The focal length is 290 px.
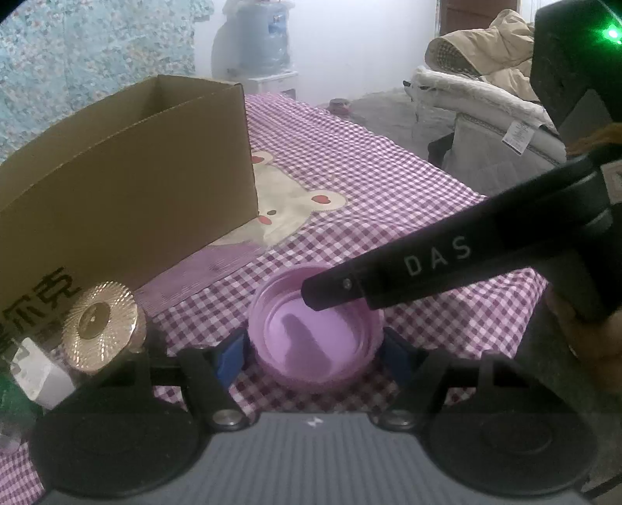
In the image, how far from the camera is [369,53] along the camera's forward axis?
1.766m

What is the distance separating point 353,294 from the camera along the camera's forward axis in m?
0.116

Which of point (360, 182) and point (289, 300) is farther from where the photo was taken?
point (360, 182)

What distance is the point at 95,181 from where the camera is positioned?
12.3 cm

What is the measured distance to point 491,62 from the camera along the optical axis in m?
0.496

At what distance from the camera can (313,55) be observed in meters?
1.498

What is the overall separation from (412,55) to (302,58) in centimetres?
129.5

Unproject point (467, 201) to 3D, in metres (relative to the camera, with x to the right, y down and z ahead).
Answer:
(0.158, -0.062, 0.268)

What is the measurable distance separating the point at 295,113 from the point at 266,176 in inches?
8.07

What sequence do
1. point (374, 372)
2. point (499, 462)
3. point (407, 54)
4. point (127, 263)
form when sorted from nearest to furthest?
point (499, 462), point (374, 372), point (127, 263), point (407, 54)

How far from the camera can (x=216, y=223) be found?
21.2cm

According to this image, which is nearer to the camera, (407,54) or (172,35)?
(172,35)

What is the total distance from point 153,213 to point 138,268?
0.043m

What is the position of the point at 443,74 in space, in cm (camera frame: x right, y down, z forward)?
(29.2, -42.3, 51.6)

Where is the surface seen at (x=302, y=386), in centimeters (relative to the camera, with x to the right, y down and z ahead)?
(-0.5, 5.4, 11.8)

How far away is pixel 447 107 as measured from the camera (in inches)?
22.49

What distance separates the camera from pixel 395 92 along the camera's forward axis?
2183mm

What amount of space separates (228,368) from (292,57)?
181.8 centimetres

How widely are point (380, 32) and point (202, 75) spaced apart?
4.744ft

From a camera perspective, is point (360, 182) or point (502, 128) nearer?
point (360, 182)

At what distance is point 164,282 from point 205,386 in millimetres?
147

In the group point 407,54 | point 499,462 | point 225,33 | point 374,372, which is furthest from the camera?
point 407,54

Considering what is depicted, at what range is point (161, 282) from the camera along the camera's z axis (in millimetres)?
194
